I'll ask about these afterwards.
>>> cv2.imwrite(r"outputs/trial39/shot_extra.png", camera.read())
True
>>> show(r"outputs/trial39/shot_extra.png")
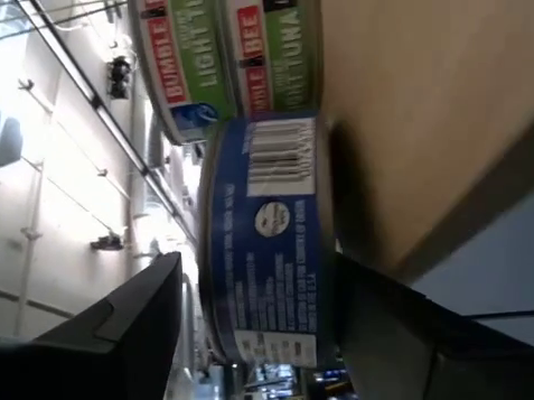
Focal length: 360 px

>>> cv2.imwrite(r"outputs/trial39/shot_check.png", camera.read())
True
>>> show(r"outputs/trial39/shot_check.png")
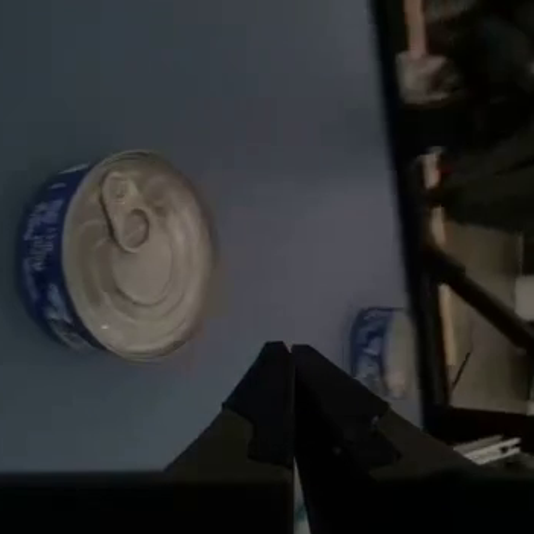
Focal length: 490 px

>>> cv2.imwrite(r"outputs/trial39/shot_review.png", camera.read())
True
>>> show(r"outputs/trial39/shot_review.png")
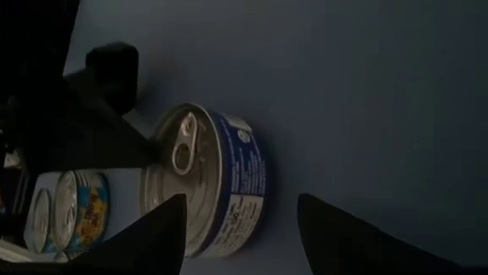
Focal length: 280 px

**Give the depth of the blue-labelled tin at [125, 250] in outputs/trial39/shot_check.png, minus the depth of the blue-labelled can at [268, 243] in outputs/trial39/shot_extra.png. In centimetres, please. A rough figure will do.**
11

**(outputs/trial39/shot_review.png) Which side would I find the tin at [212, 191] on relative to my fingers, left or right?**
left

